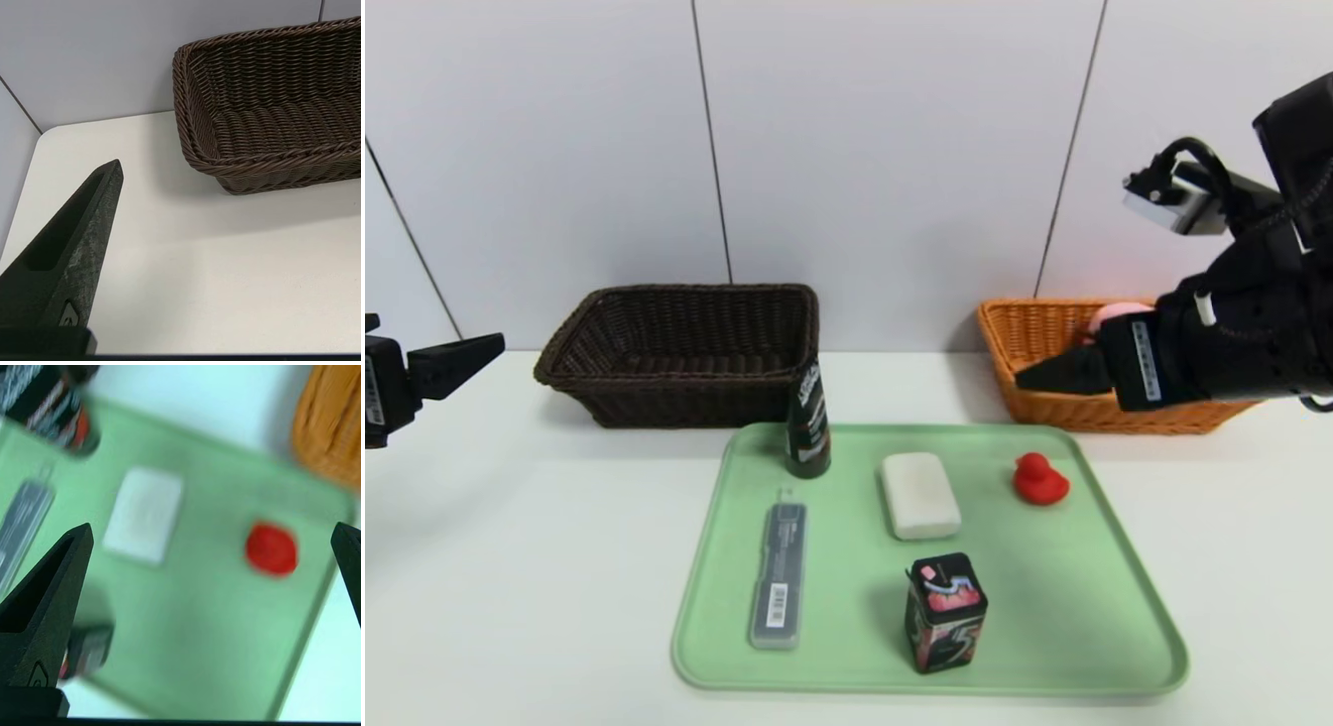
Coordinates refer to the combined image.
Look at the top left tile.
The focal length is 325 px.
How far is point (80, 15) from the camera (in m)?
0.36
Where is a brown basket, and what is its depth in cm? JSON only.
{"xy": [328, 100], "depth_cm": 44.4}
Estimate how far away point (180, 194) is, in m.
0.39
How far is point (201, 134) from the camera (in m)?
0.35
